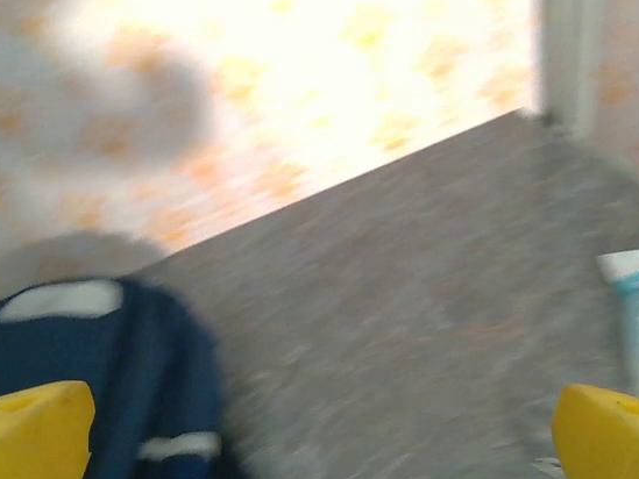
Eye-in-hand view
In the gripper's forward direction, the gap from the tips to the bag at [121, 337] measures 8.1 in.
To bring the tool in line with the bag at [121, 337], nudge it left.
